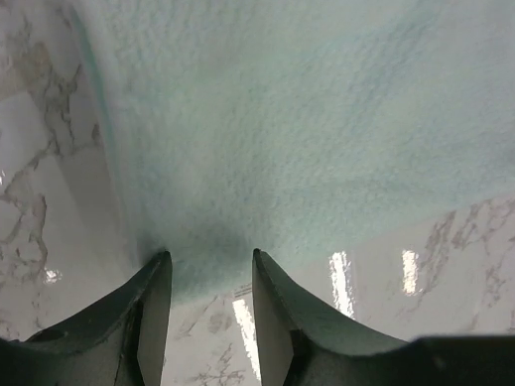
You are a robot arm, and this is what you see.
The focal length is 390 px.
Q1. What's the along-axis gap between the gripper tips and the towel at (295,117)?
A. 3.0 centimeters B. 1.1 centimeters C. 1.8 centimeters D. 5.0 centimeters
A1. D

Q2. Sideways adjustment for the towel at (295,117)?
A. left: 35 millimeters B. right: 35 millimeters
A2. B

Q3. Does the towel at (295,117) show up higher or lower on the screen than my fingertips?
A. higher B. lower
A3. A

